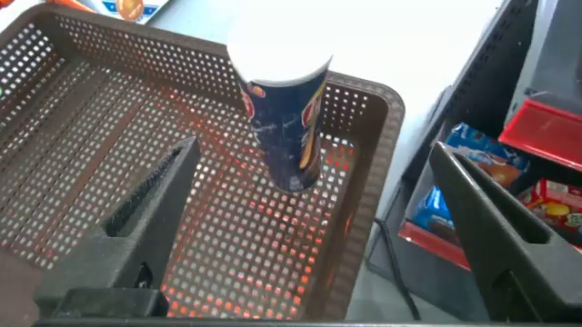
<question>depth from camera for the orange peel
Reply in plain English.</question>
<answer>I don't see any orange peel in this image.</answer>
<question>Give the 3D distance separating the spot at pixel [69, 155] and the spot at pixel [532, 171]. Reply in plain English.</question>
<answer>About 760mm, straight-line.</answer>
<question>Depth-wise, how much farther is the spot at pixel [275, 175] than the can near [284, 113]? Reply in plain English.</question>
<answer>Approximately 109mm.</answer>
